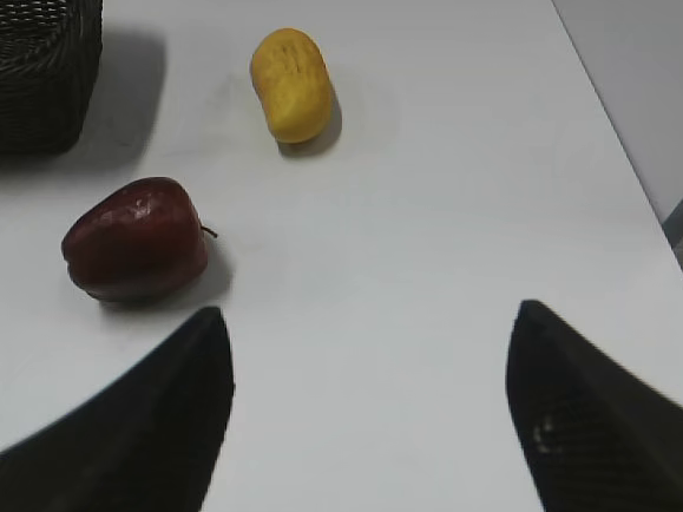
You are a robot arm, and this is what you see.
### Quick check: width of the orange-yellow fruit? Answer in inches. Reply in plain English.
Around 2.3 inches, I'd say.

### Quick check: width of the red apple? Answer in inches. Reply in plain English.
Around 3.3 inches, I'd say.

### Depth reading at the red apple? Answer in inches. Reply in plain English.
13.8 inches or so.

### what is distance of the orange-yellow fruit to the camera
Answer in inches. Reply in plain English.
Looks like 18.2 inches.

